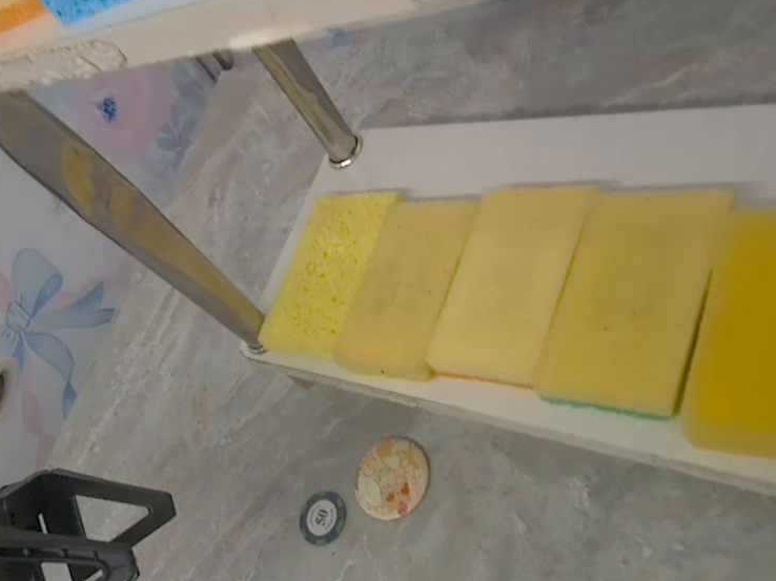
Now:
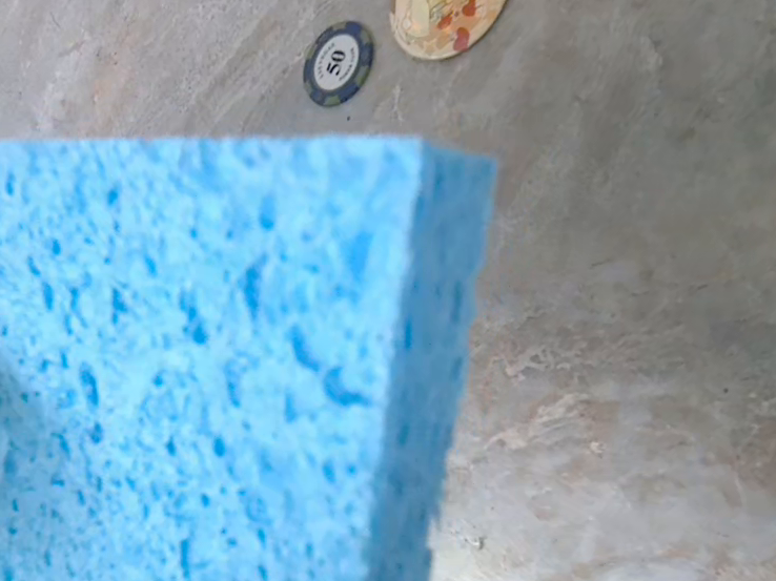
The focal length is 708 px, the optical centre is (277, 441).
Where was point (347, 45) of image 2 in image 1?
[328, 507]
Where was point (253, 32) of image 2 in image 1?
[262, 493]
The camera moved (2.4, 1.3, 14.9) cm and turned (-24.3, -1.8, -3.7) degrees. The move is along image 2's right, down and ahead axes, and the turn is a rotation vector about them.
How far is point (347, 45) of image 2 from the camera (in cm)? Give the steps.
Match in image 1: (328, 507)
Lens distortion: small, but non-square pixels can throw off triangulation
Depth by eye ≈ 35.8 cm
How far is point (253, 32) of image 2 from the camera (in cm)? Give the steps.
Match in image 1: (262, 493)
Lens distortion: small, but non-square pixels can throw off triangulation
Depth by eye ≈ 39.8 cm
